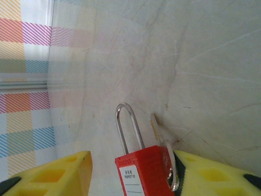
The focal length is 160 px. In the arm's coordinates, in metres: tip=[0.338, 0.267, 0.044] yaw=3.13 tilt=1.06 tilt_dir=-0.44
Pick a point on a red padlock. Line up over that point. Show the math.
Red padlock: pixel (145, 171)
Where the gripper would land: (161, 149)
Gap right in the picture ≈ -0.005 m
Gap up in the picture ≈ -0.013 m
Picture right, in the arm's axes = (cos(yaw), sin(yaw)) = (cos(3.13), sin(3.13)) = (-1.000, 0.012)
Picture up, in the arm's axes = (-sin(yaw), cos(yaw)) = (-0.012, -1.000)
Move = gap right × picture right + gap up × picture up = -0.005 × (-1.000, 0.012) + (-0.013) × (-0.012, -1.000) = (0.005, 0.013) m
Goal = tip + move = (0.338, 0.267) + (0.005, 0.013) = (0.343, 0.280) m
Length of the move = √(0.005² + 0.013²) = 0.014 m
Lined up before the move (within 0.02 m)? 0.014 < 0.02, so yes
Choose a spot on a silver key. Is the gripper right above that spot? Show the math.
Silver key: pixel (157, 130)
Where the gripper would land: (161, 149)
Gap right in the picture ≈ -0.010 m
Gap up in the picture ≈ 0.011 m
Picture right, in the arm's axes = (cos(yaw), sin(yaw)) = (cos(3.13), sin(3.13)) = (-1.000, 0.012)
Picture up, in the arm's axes = (-sin(yaw), cos(yaw)) = (-0.012, -1.000)
Move = gap right × picture right + gap up × picture up = -0.010 × (-1.000, 0.012) + 0.011 × (-0.012, -1.000) = (0.010, -0.011) m
Goal = tip + move = (0.338, 0.267) + (0.010, -0.011) = (0.348, 0.256) m
Length of the move = √(0.010² + (-0.011)²) = 0.015 m
Lined up (within 0.02 m)? 0.015 < 0.02, so yes
